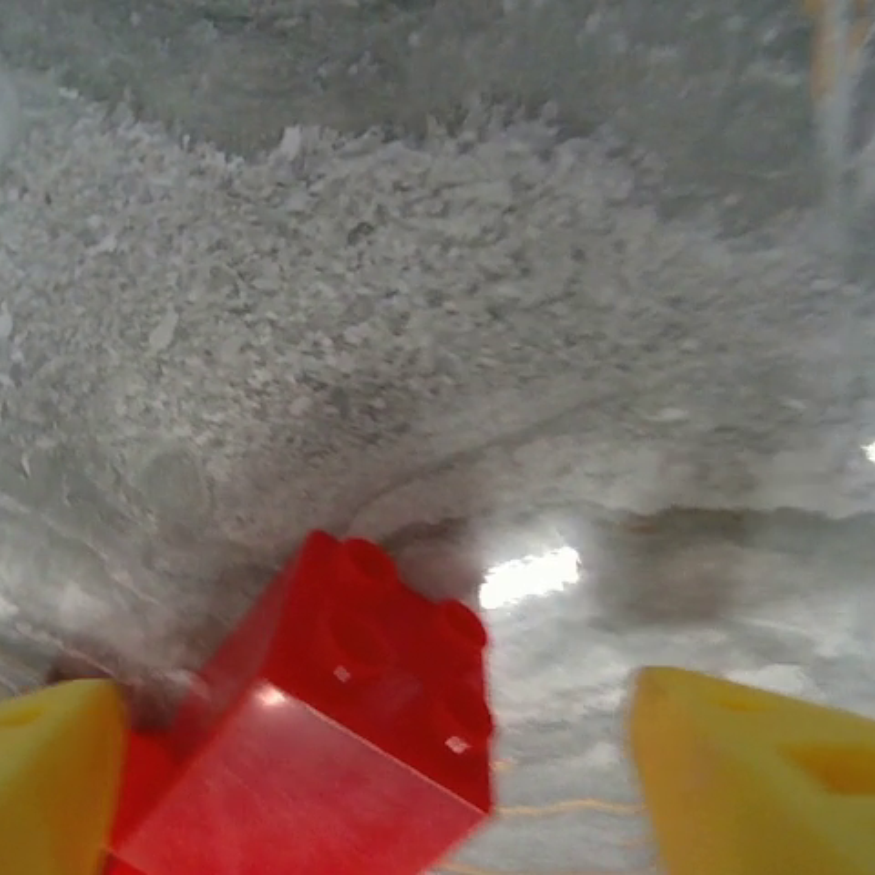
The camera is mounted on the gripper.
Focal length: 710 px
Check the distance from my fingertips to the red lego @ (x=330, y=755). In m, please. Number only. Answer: 0.016
